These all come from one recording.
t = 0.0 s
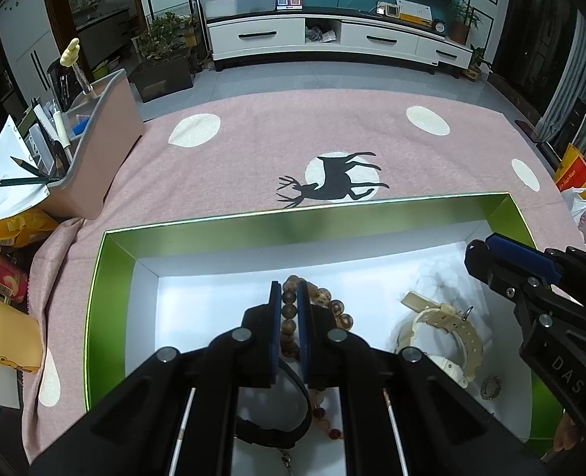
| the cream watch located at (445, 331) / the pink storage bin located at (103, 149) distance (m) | 0.377 |
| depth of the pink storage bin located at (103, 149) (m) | 0.199 |
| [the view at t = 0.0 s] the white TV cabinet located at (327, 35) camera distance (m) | 1.191 |
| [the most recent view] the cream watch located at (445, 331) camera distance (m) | 0.149 |
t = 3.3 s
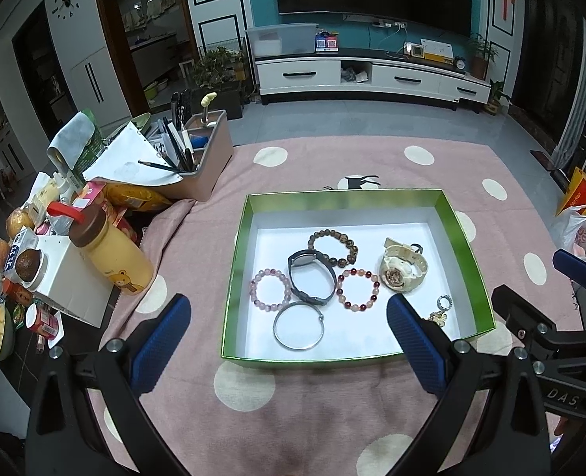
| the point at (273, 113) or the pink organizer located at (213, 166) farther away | point at (273, 113) |
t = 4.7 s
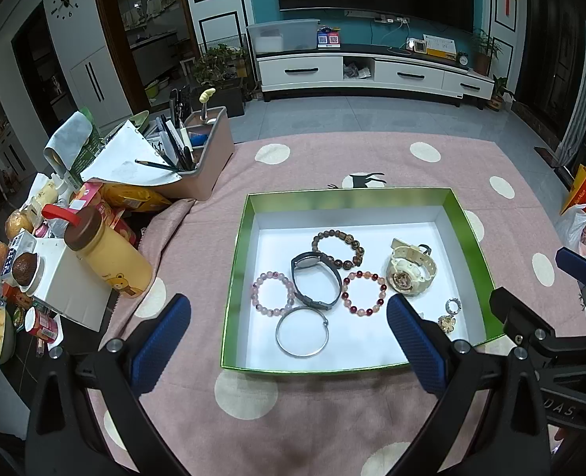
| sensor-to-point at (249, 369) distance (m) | 0.176 |
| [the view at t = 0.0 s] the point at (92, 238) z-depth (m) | 0.192 |
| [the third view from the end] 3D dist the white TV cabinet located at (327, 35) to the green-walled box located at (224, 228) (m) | 1.740 |
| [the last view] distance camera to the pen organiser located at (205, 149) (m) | 0.372 |
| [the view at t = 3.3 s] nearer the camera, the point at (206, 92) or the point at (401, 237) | point at (401, 237) |
